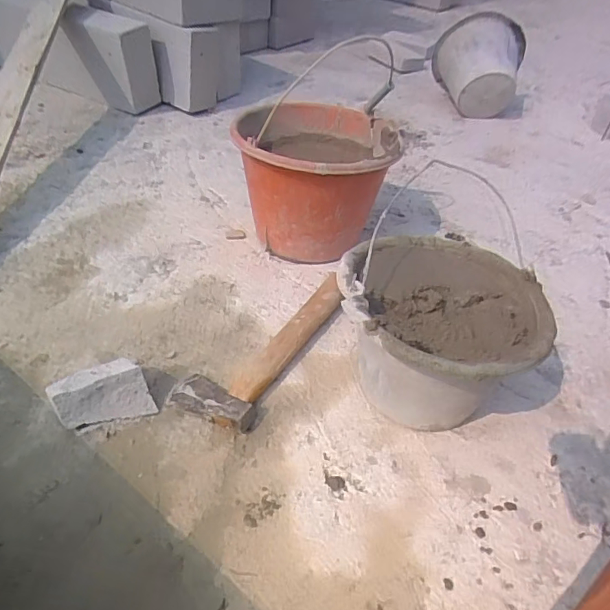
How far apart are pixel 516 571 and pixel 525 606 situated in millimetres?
32

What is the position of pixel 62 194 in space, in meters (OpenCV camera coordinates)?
(-0.506, -0.232, 1.045)

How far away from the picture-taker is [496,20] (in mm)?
1361

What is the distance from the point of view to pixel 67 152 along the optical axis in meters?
1.17

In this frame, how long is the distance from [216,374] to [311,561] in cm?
27.4

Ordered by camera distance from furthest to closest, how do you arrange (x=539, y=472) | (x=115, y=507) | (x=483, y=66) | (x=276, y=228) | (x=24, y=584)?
(x=483, y=66)
(x=276, y=228)
(x=539, y=472)
(x=115, y=507)
(x=24, y=584)

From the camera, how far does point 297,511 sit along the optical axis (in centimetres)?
53.7

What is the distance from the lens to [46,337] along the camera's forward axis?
2.388ft

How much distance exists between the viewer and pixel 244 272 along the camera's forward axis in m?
0.87

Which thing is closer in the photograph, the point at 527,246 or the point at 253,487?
the point at 253,487

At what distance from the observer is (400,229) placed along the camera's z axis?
100.6 cm

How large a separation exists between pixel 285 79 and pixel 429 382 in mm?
1268

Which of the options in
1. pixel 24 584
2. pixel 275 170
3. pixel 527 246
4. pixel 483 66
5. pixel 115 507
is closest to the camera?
pixel 24 584

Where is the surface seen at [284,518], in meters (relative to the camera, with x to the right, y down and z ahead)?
(-0.021, 0.227, 0.530)

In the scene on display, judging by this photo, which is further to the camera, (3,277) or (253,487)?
(3,277)

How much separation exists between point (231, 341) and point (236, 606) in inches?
14.18

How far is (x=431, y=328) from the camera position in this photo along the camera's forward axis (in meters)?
0.59

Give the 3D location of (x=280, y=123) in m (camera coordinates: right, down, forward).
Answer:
(-0.044, -0.331, 0.911)

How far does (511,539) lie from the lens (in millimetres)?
529

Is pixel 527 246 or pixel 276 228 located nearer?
pixel 276 228

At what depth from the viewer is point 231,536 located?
1.687 ft

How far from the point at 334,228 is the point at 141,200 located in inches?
17.71

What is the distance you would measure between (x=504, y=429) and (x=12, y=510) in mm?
575
